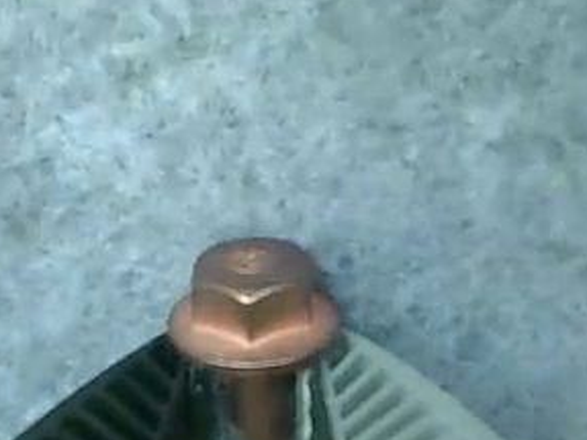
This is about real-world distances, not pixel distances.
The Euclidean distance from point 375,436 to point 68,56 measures 5.7 cm.
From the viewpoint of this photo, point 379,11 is 10.7 cm away.
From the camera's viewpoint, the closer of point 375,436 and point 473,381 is point 375,436.
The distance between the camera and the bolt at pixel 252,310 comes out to 10.6 cm.
